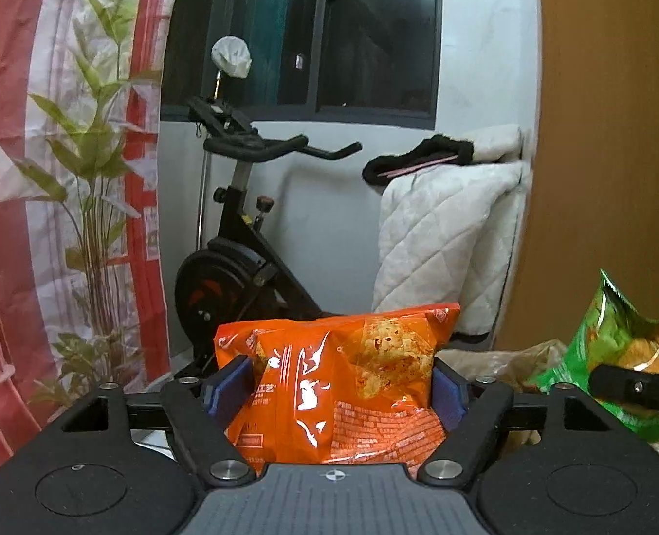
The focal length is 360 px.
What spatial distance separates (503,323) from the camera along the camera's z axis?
0.570 m

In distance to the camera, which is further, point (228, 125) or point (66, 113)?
point (228, 125)

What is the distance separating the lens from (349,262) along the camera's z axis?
52.16 inches

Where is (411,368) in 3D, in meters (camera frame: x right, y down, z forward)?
(0.031, 0.039, 0.134)

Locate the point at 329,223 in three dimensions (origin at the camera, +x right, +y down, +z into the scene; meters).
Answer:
(-0.001, -0.161, 1.330)

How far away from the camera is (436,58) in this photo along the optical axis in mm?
1031

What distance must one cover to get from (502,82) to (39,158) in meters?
1.259

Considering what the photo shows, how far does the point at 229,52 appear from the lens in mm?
1323

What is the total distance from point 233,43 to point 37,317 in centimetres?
132.3

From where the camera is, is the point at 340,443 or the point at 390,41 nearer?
the point at 340,443

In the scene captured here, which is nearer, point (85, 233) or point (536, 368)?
point (536, 368)

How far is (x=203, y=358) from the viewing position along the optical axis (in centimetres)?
132.7

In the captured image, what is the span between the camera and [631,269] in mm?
444

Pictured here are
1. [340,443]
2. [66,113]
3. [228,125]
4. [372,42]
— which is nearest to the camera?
[340,443]

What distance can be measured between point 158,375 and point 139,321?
0.669 feet

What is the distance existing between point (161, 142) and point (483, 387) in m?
1.439

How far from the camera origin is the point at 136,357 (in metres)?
0.919

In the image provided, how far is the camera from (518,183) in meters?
0.714

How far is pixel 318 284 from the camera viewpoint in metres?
1.392

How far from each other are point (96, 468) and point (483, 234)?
2.514ft

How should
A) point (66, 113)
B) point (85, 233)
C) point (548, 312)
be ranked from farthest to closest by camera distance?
point (85, 233) > point (66, 113) > point (548, 312)

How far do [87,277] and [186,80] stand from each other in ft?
3.567

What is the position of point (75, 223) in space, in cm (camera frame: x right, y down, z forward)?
(-58.8, -10.4, 69.0)
